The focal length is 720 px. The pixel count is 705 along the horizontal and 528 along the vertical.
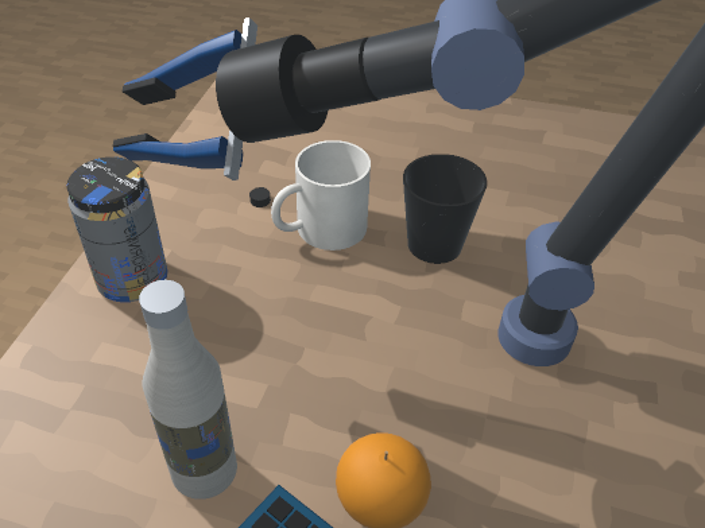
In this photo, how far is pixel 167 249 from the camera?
829mm

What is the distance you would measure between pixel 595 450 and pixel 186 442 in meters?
0.367

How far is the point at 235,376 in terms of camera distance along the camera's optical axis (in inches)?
27.77

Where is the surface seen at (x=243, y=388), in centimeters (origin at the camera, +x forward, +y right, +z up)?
(69.6, -10.7, -12.2)

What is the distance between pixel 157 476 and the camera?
62.6 centimetres

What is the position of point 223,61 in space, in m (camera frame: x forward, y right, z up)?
(0.523, -0.095, 0.149)

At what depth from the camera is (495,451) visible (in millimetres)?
658

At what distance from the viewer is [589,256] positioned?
24.99 inches

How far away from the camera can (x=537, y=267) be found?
651 mm

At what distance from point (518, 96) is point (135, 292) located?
2159 mm

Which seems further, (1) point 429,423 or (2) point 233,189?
(2) point 233,189

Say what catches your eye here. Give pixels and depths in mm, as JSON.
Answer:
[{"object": "jar", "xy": [116, 226], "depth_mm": 686}, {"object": "bottle", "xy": [186, 396], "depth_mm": 511}, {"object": "cup", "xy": [440, 222], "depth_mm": 768}, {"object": "mug", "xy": [329, 205], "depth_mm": 787}]

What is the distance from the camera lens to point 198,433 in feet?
1.774

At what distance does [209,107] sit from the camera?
1041 mm

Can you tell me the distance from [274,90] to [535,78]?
2418 mm

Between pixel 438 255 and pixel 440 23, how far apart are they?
1.259 feet
